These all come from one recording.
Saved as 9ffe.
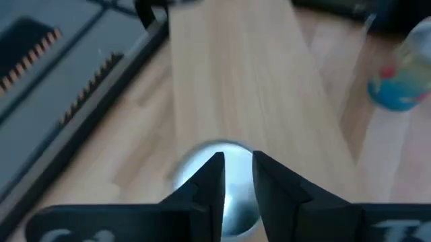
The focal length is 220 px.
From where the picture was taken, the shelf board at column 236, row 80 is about 300mm away.
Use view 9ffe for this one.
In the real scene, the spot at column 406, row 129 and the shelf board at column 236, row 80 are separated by 239mm, point to point.
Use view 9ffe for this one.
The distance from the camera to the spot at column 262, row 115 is 274mm.
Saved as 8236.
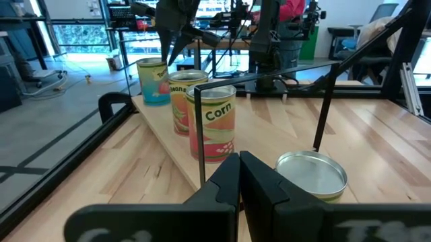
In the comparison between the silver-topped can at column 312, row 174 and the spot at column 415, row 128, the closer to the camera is the silver-topped can at column 312, row 174.
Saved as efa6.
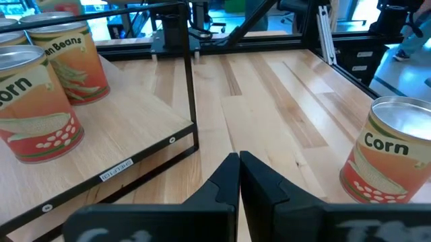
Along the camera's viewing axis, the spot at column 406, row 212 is 35mm out.
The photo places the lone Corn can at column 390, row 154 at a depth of 186mm.
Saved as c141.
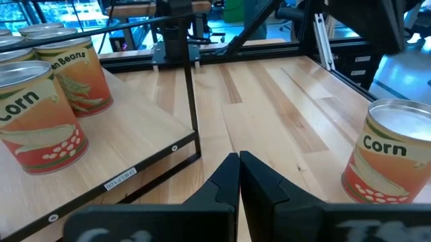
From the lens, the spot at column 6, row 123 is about 187mm away.
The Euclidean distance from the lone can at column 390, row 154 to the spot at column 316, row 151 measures 117mm.
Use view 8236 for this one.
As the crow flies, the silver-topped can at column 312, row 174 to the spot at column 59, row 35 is 4955mm.
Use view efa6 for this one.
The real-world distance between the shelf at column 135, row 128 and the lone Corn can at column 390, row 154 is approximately 261mm.
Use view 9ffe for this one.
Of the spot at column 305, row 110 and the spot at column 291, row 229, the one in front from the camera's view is the spot at column 291, row 229.
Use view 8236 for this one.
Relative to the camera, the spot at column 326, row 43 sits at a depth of 3869mm.
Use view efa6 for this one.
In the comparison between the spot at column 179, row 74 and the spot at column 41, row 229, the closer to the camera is the spot at column 41, row 229.
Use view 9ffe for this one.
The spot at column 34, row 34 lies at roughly 1709mm from the camera.
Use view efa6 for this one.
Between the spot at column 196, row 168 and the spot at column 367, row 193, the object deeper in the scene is the spot at column 196, row 168.
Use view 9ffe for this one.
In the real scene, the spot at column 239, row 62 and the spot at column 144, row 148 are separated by 188mm, point to point.
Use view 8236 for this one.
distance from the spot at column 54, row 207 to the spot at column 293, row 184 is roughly 352mm
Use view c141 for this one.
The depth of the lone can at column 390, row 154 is 187mm.
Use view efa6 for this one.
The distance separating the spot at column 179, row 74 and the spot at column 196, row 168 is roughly 271mm.
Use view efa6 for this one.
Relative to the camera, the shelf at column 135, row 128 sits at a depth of 263mm.
